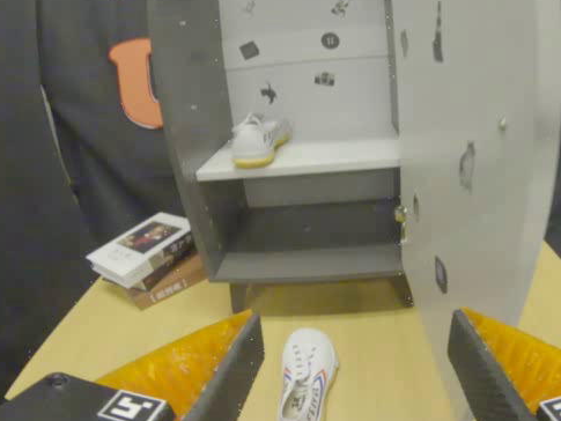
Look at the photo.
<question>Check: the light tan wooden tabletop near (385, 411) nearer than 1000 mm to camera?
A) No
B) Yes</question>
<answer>B) Yes</answer>
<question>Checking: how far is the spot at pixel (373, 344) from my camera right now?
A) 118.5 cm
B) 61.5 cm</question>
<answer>B) 61.5 cm</answer>
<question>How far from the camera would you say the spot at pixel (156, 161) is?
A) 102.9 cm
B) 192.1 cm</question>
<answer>A) 102.9 cm</answer>
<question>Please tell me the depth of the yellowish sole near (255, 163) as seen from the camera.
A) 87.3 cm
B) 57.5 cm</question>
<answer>B) 57.5 cm</answer>
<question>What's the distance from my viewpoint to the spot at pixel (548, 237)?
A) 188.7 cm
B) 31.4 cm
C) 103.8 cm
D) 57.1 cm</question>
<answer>C) 103.8 cm</answer>
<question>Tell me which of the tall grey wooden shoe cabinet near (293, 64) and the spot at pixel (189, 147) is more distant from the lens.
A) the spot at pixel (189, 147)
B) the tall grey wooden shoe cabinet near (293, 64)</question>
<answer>B) the tall grey wooden shoe cabinet near (293, 64)</answer>
